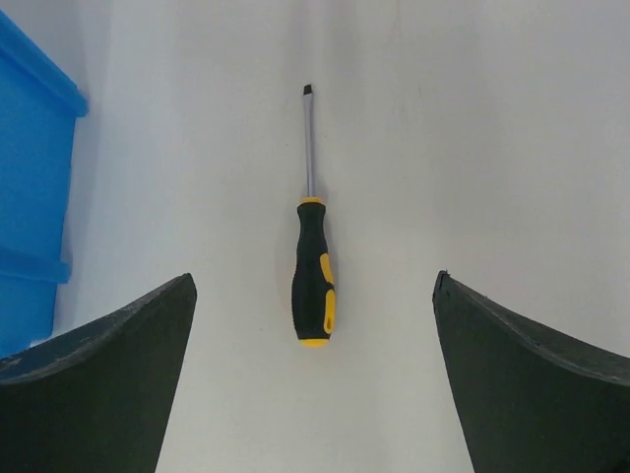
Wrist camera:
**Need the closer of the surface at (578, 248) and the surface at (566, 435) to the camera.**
the surface at (566, 435)

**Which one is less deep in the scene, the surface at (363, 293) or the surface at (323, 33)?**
the surface at (363, 293)

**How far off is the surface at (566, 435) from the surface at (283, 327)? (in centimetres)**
24.2 cm

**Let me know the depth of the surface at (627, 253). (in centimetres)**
29.8 cm

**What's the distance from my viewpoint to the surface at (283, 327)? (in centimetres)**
30.1 cm

